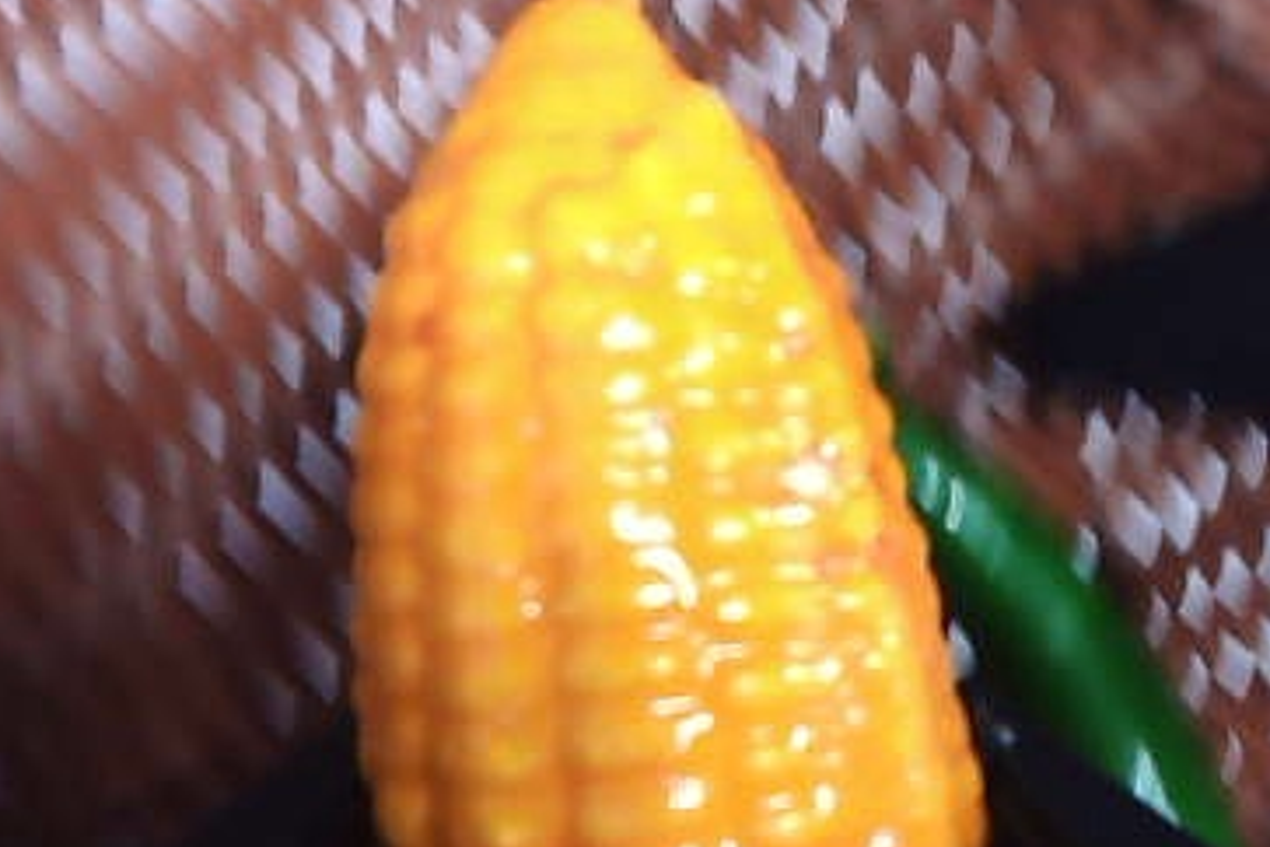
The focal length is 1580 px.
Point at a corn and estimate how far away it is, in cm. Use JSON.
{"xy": [659, 698], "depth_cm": 9.9}
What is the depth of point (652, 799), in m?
0.097
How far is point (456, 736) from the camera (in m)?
0.100
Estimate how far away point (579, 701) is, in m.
0.099
